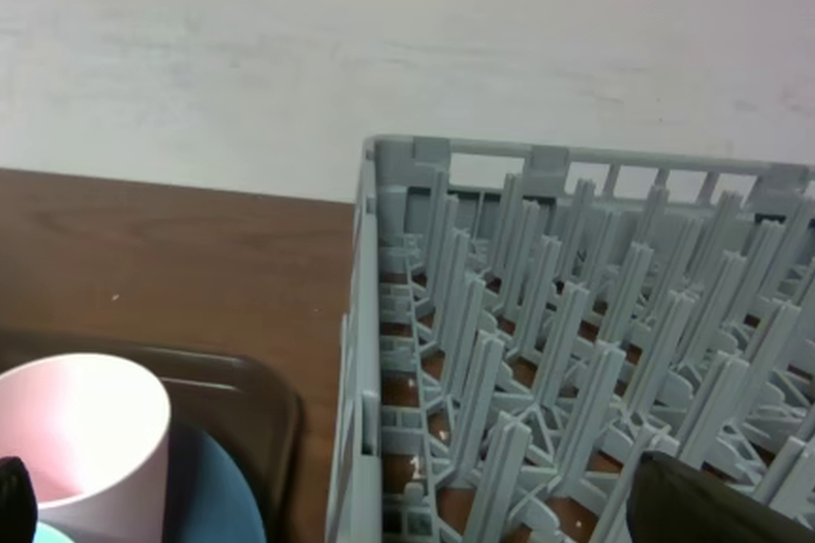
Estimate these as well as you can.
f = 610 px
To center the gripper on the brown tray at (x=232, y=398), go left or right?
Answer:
left
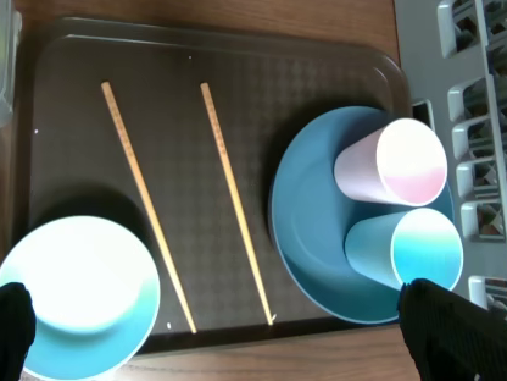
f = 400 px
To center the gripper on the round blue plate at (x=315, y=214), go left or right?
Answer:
right
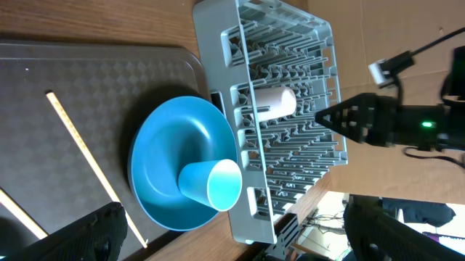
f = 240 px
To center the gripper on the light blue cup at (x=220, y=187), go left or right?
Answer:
left
